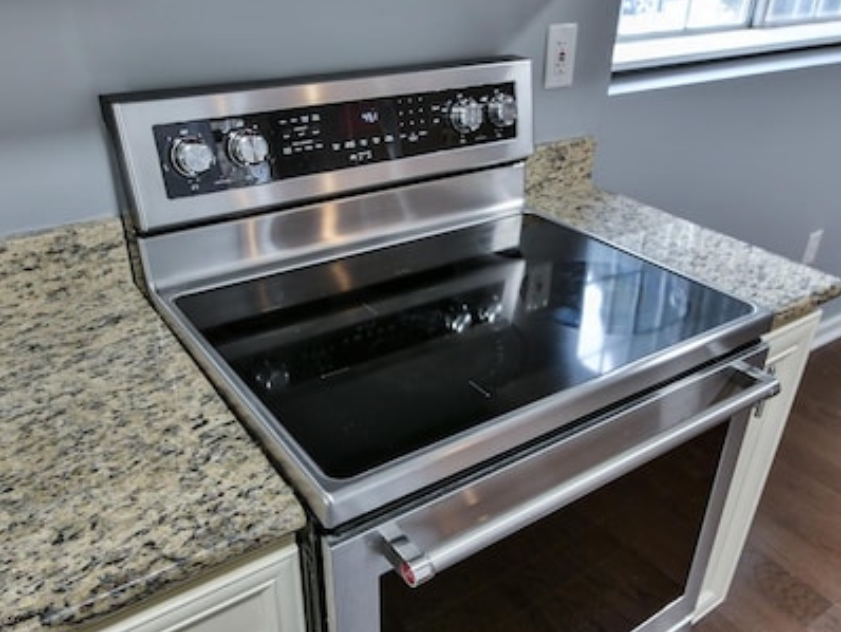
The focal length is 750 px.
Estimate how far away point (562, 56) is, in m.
1.381
